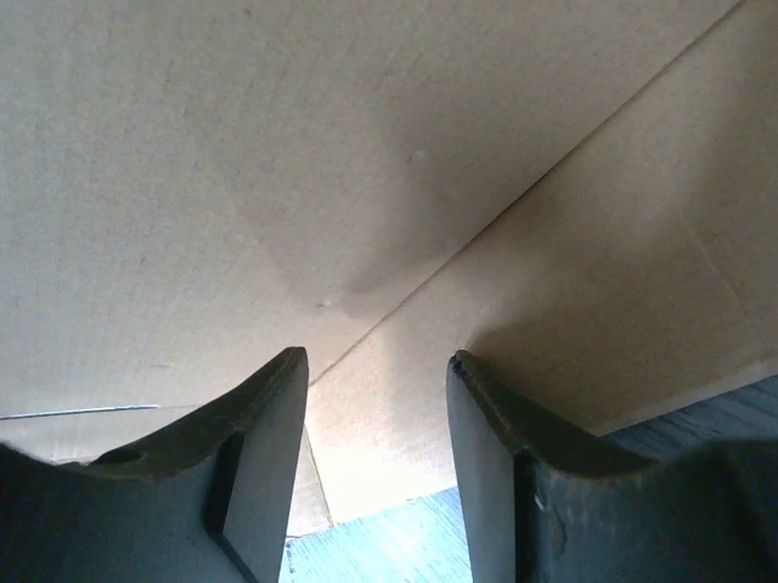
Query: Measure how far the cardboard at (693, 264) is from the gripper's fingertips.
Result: approximately 0.084 metres
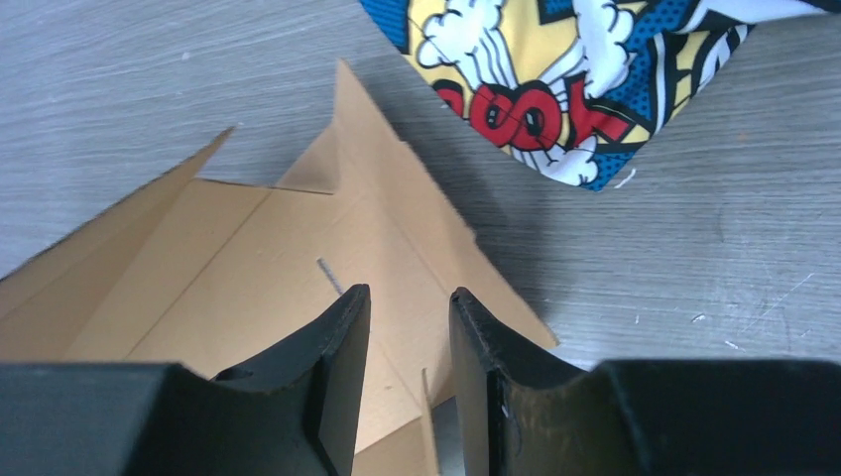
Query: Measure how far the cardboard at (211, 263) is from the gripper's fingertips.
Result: approximately 0.238 metres
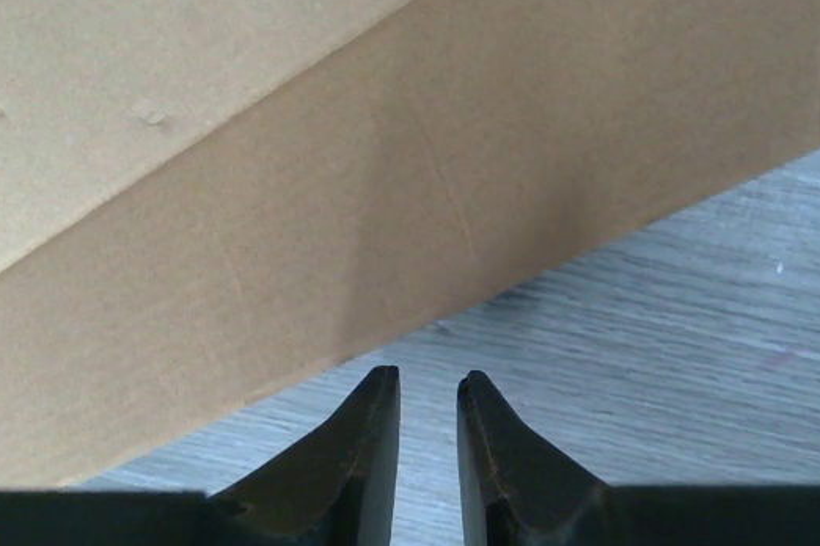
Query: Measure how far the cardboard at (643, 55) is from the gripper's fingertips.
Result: approximately 0.079 metres
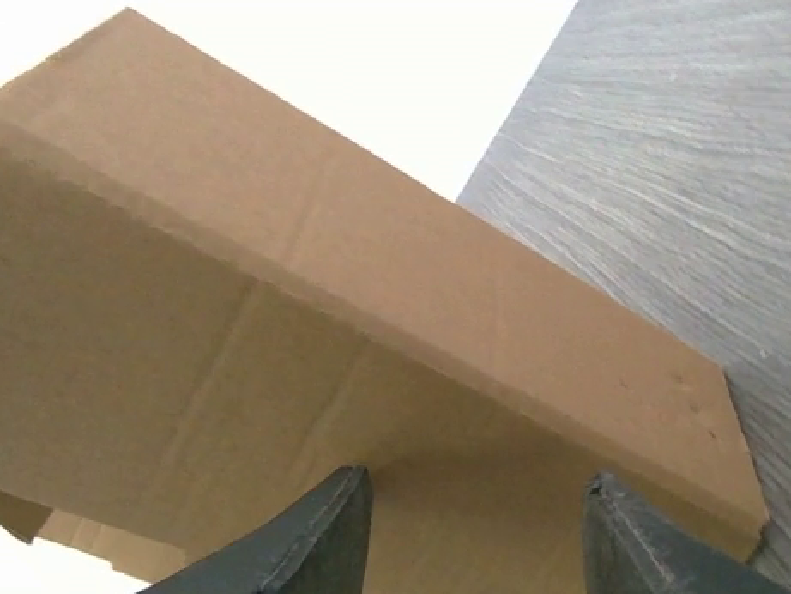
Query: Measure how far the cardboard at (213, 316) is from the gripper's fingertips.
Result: approximately 0.058 metres
